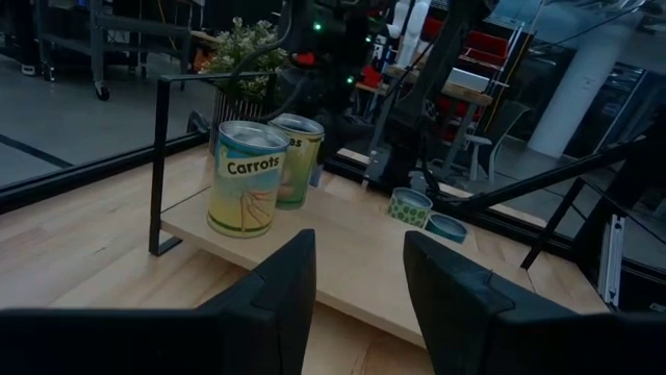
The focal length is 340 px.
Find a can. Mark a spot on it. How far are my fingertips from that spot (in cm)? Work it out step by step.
Where the fingertips would meet: at (366, 249), depth ≈ 11.0 cm
Can: at (251, 151), depth ≈ 29.9 cm
Forward = object depth − fingertip depth = 29.9 − 11.0 = 18.9 cm
Right of the fingertips ≈ -8.4 cm
Down from the fingertips ≈ -5.4 cm
Straight-line distance = √(forward² + right² + down²) = √(18.9² + (-8.4)² + (-5.4)²) = 21.4 cm
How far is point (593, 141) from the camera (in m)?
4.215
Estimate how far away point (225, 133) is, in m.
0.304
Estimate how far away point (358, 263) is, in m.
0.354
